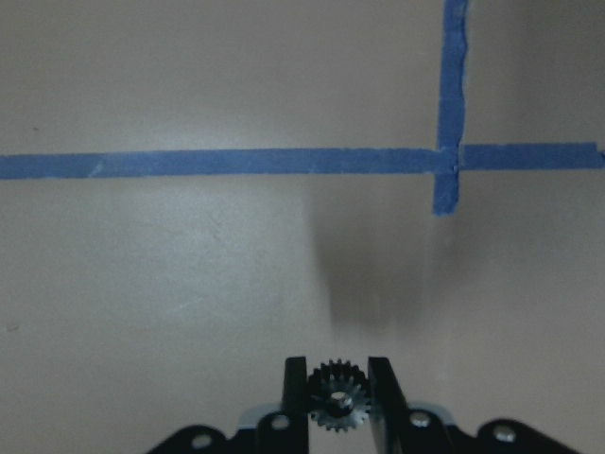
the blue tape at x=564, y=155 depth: 16.6 cm
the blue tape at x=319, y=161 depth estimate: 17.2 cm
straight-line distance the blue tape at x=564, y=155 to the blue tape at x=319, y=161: 9.2 cm
